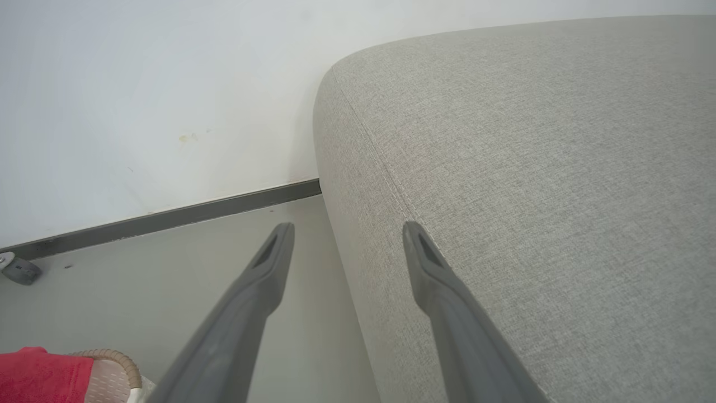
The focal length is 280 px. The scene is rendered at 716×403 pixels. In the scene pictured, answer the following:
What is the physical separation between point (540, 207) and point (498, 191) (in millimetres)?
25

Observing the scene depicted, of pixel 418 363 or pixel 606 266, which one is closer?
pixel 606 266

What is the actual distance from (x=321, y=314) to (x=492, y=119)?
395 millimetres

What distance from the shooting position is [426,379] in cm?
15.8

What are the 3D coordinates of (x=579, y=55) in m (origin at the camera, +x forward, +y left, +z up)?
(0.264, -0.220, 0.167)

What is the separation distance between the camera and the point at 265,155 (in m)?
0.554

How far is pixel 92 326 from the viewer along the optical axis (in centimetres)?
46.6

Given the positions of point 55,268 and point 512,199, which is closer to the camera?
point 512,199

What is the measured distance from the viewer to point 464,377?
6.0 centimetres

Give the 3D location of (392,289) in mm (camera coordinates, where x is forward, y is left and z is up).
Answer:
(191, -23, -46)

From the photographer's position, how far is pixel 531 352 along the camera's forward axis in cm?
12.3

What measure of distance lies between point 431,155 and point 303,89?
1.199ft

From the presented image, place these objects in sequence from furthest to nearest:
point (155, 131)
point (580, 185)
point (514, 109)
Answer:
point (155, 131), point (514, 109), point (580, 185)

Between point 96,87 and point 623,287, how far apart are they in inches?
25.10

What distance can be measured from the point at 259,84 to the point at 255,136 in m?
0.097

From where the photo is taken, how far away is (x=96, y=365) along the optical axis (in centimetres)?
30.3

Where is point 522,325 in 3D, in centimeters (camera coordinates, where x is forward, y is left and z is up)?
(12.8, -7.8, -4.9)

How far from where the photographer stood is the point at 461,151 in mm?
196

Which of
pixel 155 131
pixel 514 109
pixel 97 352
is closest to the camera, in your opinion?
pixel 514 109

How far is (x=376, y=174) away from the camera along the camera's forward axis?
8.89 inches

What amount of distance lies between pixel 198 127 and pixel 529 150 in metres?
0.513

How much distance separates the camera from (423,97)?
24.9cm

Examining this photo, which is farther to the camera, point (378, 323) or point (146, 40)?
point (146, 40)
